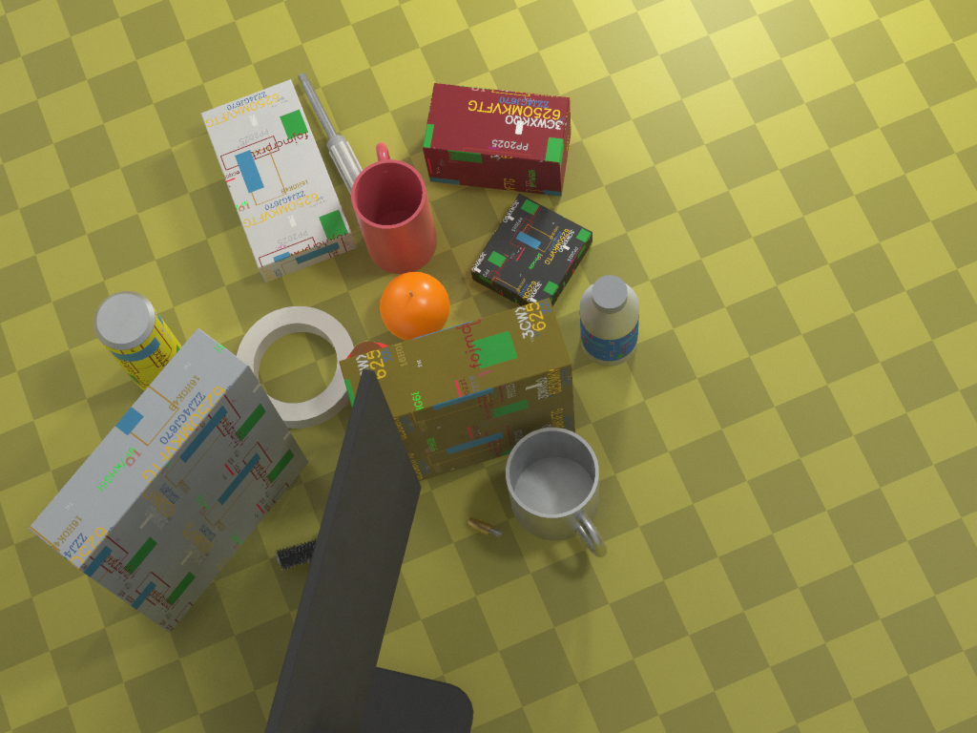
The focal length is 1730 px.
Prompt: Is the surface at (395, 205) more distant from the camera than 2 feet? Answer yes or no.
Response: yes

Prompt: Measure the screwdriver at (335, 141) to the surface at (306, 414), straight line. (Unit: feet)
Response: 1 foot

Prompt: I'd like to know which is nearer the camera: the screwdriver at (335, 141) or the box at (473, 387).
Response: the box

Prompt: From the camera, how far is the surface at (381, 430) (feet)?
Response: 4 feet

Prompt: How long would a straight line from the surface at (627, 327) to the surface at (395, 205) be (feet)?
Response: 1 foot

